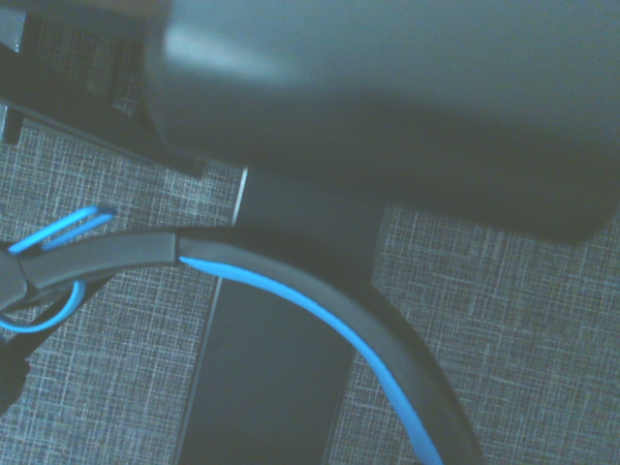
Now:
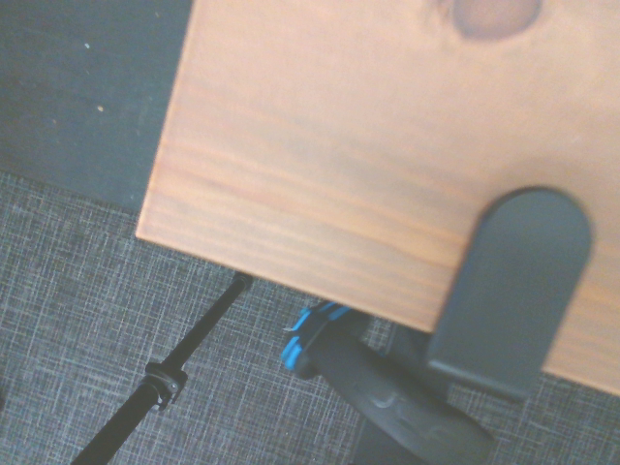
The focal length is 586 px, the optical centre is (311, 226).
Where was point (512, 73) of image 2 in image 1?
out of view
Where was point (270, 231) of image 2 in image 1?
out of view
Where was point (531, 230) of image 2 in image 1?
out of view
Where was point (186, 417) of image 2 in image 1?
[82, 418]
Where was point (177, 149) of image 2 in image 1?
out of view
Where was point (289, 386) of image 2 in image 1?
hidden
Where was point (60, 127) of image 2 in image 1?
out of view
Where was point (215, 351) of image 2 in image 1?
[110, 335]
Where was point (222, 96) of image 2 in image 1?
out of view
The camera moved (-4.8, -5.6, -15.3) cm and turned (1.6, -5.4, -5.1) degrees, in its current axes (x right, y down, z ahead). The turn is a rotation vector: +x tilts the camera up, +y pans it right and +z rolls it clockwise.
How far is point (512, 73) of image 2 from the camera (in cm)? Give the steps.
In image 1: out of view, so can't triangulate
Depth by eye ≈ 19.6 cm
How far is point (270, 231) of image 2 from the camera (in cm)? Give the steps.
In image 1: out of view, so can't triangulate
Depth by eye ≈ 20.4 cm
